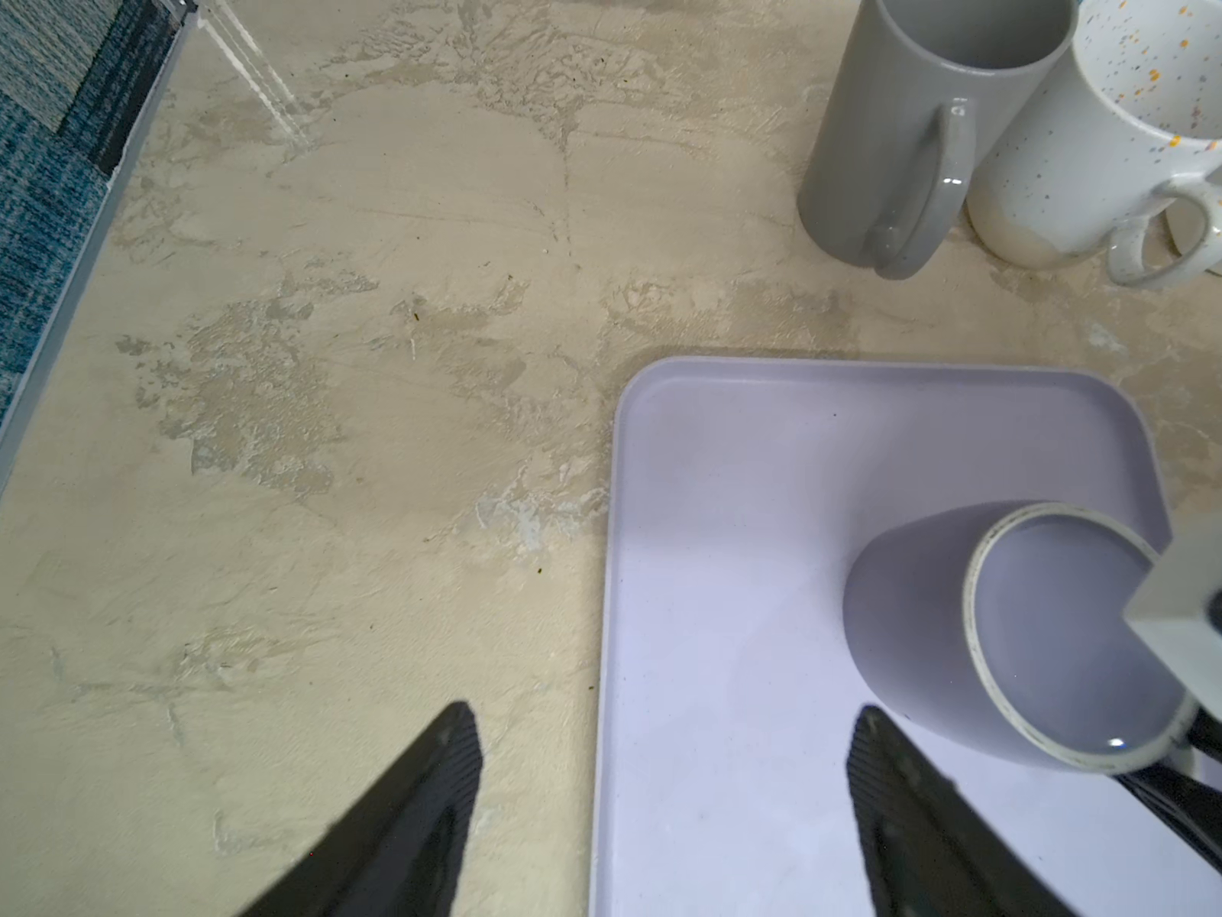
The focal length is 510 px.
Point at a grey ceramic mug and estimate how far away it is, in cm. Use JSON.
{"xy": [945, 65], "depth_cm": 18.8}
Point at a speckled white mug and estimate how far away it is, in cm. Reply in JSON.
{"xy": [1164, 90], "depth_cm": 25.6}
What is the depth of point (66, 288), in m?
0.33
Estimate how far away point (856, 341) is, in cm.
28.4
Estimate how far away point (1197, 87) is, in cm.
24.5
